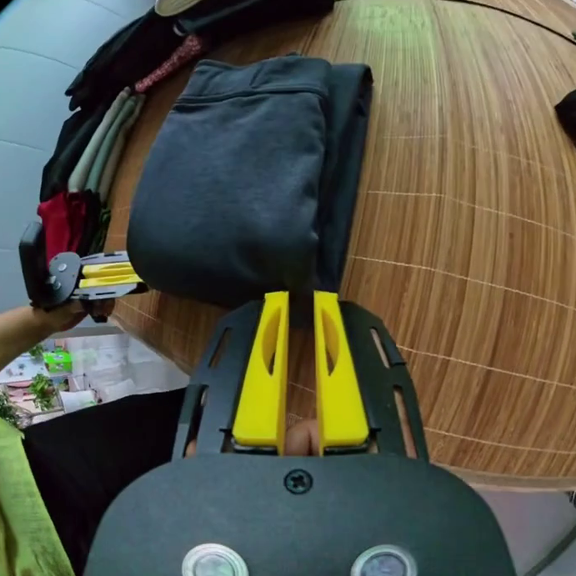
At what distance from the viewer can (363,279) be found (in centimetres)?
21.2

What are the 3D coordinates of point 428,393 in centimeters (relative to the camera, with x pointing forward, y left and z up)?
(17.2, -12.5, -9.3)

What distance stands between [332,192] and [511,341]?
0.696ft

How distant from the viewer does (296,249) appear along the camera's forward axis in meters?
0.168

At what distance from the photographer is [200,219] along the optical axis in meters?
0.194

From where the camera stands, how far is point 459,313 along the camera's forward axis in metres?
0.167

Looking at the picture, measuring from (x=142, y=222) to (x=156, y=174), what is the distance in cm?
5.5

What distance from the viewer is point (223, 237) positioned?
0.613 feet

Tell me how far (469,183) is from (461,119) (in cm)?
8.8

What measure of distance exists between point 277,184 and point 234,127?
0.088 m

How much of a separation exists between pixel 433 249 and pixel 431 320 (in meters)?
0.064

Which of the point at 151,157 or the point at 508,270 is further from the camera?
the point at 151,157

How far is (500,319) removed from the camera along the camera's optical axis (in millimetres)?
149

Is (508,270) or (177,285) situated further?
(177,285)

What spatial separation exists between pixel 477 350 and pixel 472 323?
0.025 m

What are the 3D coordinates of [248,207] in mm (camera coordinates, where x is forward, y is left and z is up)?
(177, 31, 63)

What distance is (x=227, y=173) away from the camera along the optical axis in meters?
0.187

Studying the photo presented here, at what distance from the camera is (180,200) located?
205 millimetres

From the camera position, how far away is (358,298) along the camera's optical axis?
0.212 metres

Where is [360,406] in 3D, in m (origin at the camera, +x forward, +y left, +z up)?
(0.064, -0.022, -0.037)
